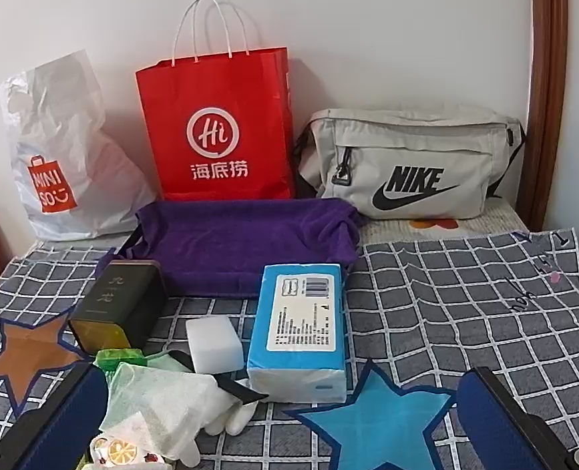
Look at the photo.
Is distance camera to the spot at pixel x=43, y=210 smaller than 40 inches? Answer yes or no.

Yes

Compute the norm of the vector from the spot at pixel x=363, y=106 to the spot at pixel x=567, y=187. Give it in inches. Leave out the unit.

16.7

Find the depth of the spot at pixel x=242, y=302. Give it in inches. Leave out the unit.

20.4

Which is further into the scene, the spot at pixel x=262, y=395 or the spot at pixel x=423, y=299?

spot at pixel x=423, y=299

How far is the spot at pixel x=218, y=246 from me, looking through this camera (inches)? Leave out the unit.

24.8

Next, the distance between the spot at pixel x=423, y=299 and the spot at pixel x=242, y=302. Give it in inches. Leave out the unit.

9.0

